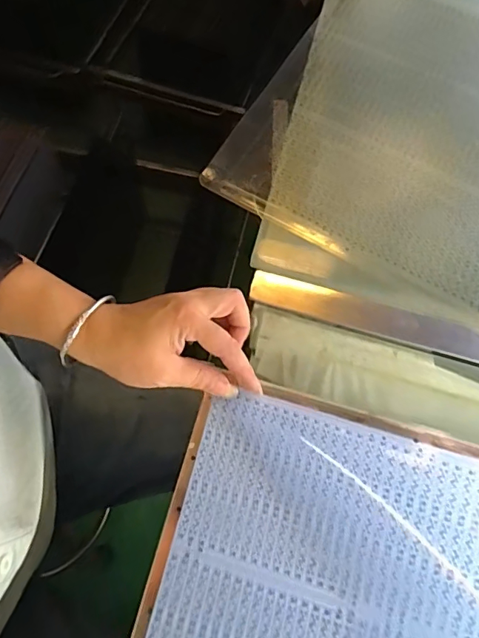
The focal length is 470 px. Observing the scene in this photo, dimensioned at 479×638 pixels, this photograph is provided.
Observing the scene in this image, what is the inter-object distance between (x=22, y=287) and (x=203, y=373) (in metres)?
0.150

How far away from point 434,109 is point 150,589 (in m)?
0.514

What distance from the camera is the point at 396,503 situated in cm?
35.5

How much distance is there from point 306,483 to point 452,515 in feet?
0.316

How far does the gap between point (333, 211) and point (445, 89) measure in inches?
8.32

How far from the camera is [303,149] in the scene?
0.466 meters

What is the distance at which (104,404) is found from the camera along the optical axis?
50.2cm

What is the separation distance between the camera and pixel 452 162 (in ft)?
1.554

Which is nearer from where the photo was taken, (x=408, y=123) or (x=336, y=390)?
(x=336, y=390)

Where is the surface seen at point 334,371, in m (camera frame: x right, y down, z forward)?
(0.077, 0.038, 0.408)

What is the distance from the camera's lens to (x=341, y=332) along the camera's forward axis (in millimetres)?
418

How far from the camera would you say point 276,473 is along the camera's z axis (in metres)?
0.376

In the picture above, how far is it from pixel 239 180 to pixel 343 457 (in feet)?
0.855

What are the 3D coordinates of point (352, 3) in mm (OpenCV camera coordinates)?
(135, -386, 535)

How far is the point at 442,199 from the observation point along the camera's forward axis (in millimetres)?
459

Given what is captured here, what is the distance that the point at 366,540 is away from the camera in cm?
36.1

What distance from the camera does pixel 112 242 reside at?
1139 mm

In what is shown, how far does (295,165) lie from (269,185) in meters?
0.037

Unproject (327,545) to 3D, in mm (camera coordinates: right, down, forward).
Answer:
(60, 155, 364)
